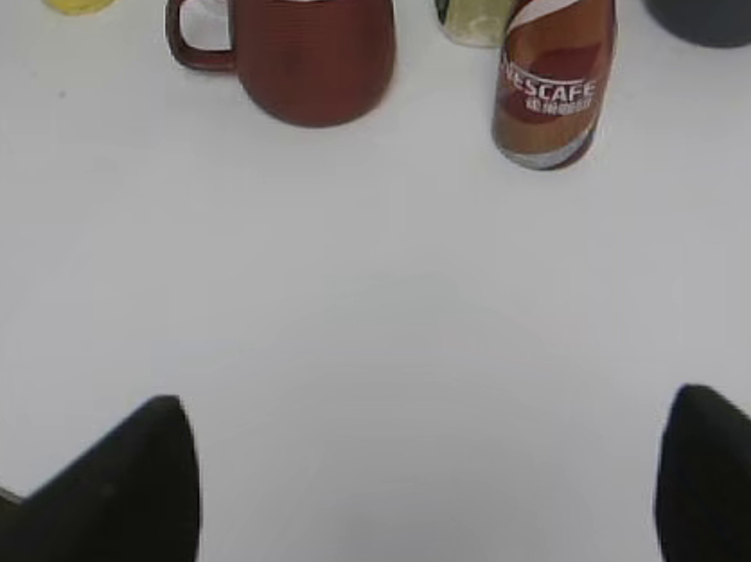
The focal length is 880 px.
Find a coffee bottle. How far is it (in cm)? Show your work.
Pixel: (559, 51)
Edge pixels: (513, 17), (615, 29)
Size in the image = √((615 - 513)² + (29 - 17)²) = 103 px
True size ≈ 4.9 cm
Depth = focal length · true size / size in the image = 880 · 4.9 / 103 = 41.9 cm
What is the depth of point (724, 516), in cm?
9.9
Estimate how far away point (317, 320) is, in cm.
41.8
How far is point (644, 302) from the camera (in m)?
0.43
